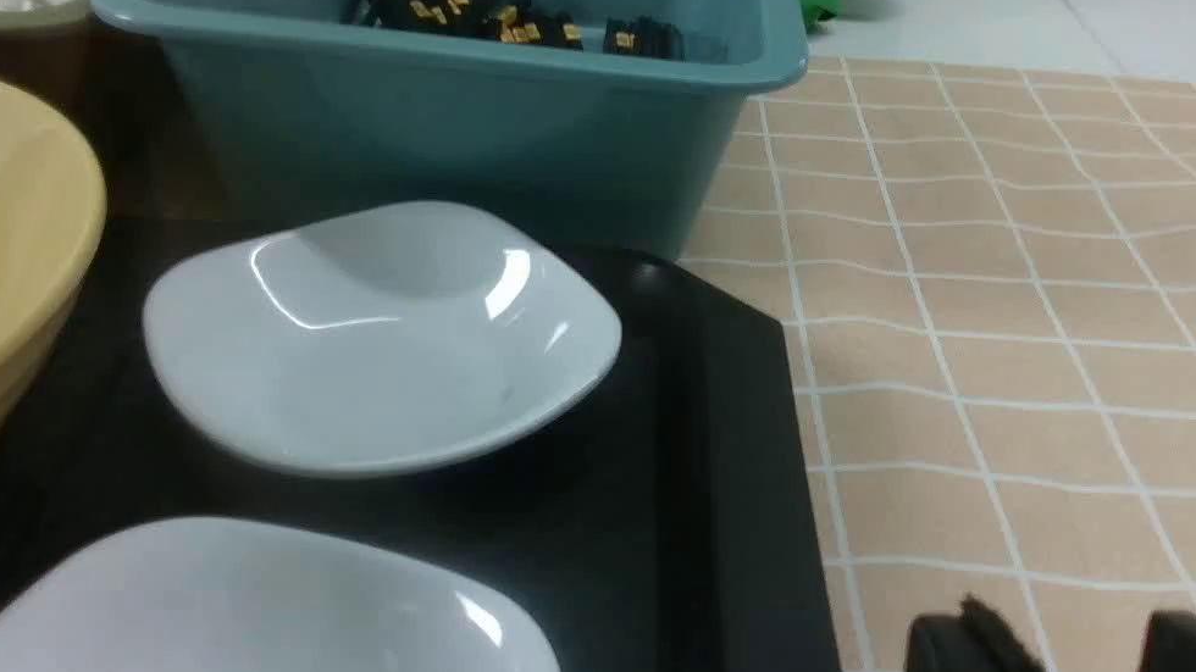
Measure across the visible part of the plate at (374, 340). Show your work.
True size ≈ 12.6 cm
Edges: (169, 397), (594, 291)
Apparent size = √((594 - 169)² + (397 - 291)²) = 438 px
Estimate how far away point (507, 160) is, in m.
0.37
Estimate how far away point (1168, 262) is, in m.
0.44
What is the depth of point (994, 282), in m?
0.43
